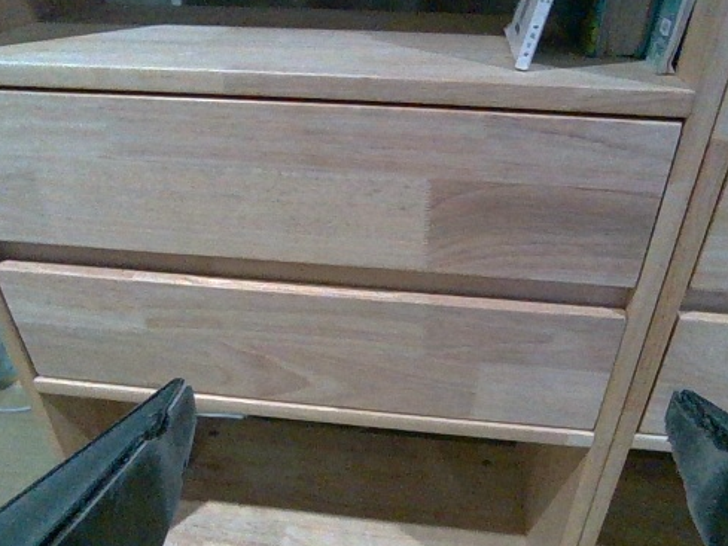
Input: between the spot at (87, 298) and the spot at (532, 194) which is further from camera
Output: The more distant is the spot at (87, 298).
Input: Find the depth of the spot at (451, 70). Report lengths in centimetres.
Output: I'd say 41.9 cm.
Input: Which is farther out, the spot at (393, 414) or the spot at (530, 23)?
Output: the spot at (393, 414)
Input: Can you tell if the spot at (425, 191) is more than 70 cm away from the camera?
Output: No
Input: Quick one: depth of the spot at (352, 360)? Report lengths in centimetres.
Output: Close to 53.2 cm.
